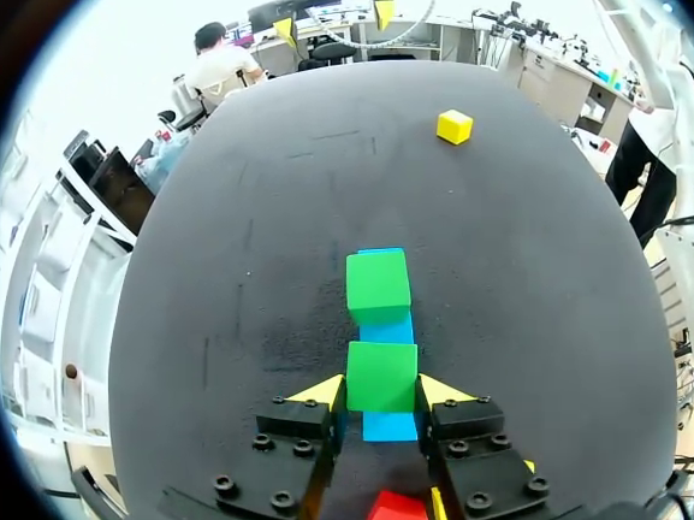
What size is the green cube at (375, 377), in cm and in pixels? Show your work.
Actual size: about 3.2 cm
Edges: (345, 375), (416, 380)
Apparent size = sqrt((416 - 345)^2 + (380 - 375)^2) = 71 px
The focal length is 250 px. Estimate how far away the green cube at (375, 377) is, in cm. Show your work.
Depth = focal length * actual size / apparent size = 250 * 3.2 / 71 = 11.3 cm
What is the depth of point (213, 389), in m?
0.155
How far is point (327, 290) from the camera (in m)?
0.188
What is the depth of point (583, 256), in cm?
19.2
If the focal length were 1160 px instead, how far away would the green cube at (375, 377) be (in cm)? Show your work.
Depth = focal length * actual size / apparent size = 1160 * 3.2 / 71 = 52.3 cm
